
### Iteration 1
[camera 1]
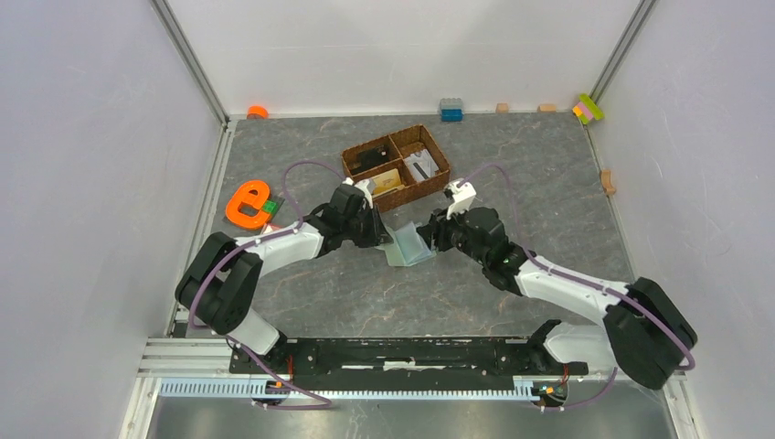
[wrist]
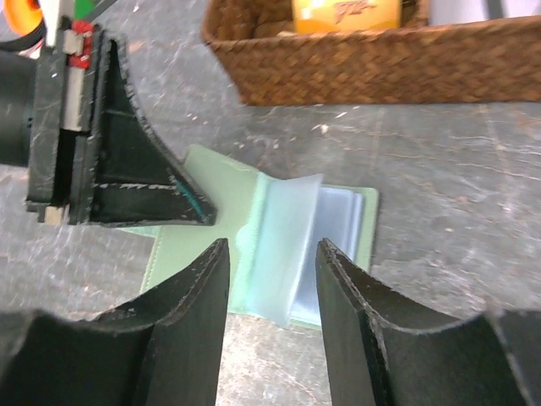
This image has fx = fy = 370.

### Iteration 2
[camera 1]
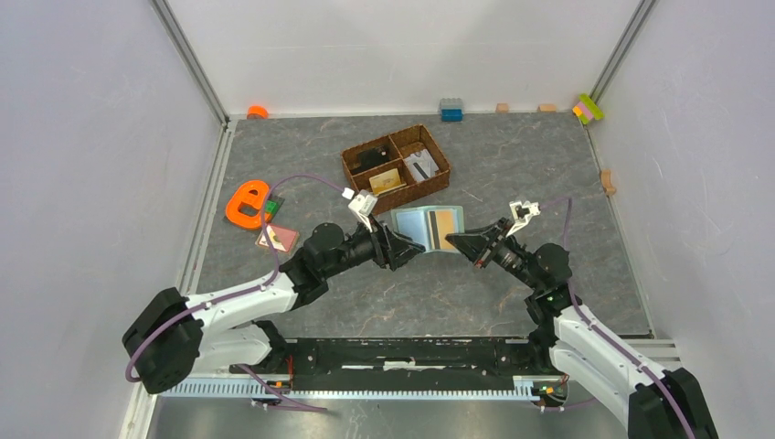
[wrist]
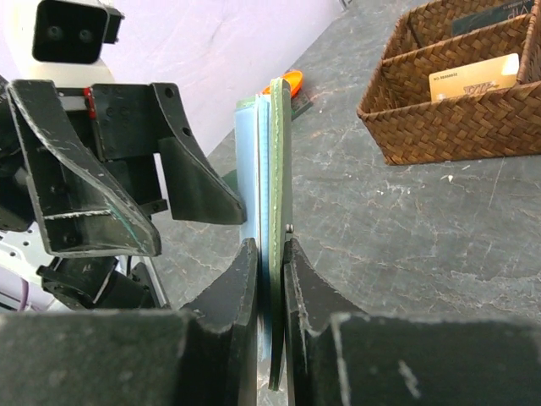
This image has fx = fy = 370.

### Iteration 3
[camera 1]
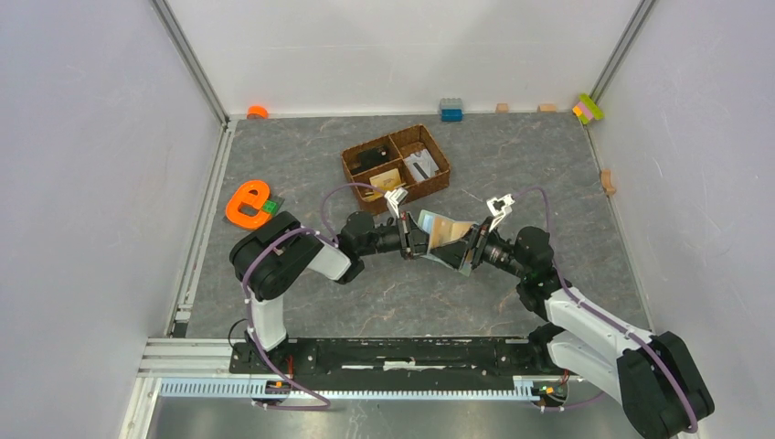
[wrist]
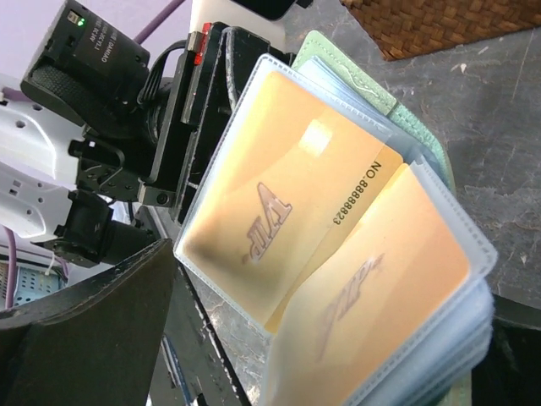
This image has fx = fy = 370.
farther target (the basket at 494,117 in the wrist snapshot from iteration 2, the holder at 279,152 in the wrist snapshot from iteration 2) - The basket
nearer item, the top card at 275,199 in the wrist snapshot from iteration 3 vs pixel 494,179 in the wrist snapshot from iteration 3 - The top card at 275,199 in the wrist snapshot from iteration 3
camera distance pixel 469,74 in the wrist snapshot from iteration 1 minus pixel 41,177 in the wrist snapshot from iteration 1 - 0.06 m
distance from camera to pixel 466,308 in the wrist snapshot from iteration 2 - 0.28 m
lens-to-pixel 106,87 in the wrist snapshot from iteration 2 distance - 0.24 m
